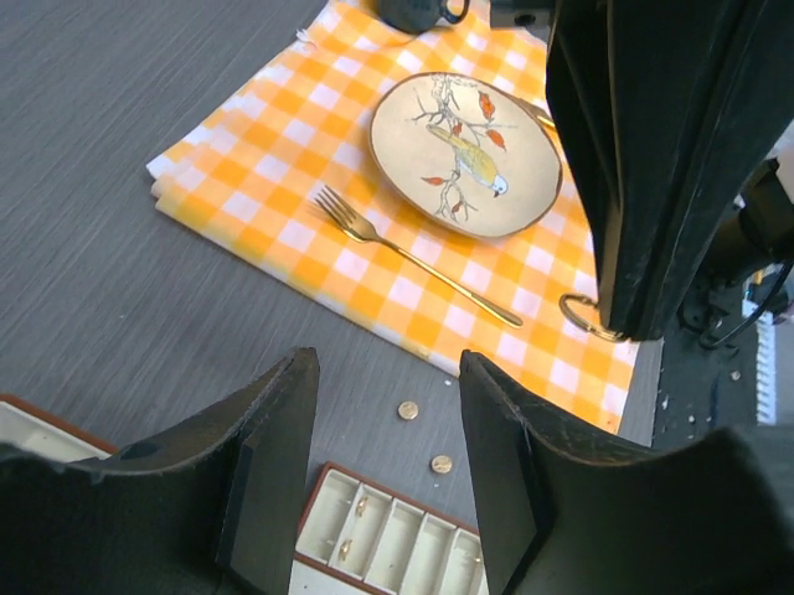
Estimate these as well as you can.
**how far and which way, in camera directions (left/right, up/down, forward/back), is the bird plate at 455,143 from the orange check cloth at 241,179?
A) left 0.194 metres, down 0.055 metres, forward 0.074 metres
B) right 0.194 metres, up 0.055 metres, forward 0.074 metres
C) right 0.194 metres, down 0.055 metres, forward 0.074 metres
D) left 0.194 metres, up 0.055 metres, forward 0.074 metres**
B

**Can you confirm whether the bird plate at 455,143 is wider than 0.09 metres?
A) No
B) Yes**
B

